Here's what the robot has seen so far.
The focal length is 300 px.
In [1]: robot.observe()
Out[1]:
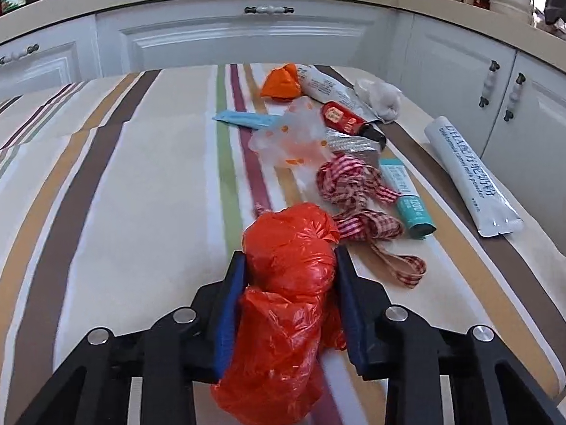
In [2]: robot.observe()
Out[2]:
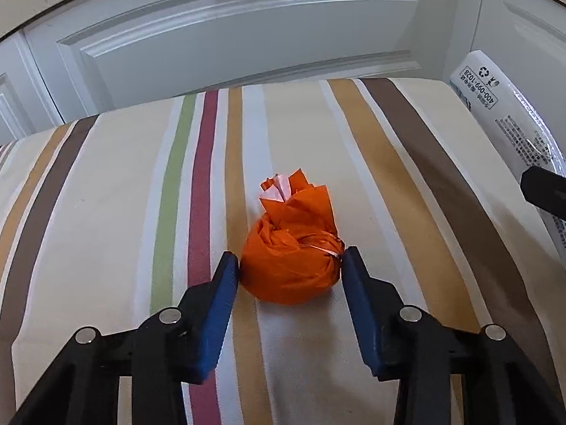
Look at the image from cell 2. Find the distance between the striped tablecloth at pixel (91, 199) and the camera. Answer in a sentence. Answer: It's about 6.7 inches away.
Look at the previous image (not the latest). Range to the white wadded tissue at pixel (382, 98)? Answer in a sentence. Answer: The white wadded tissue at pixel (382, 98) sits about 11.2 inches away.
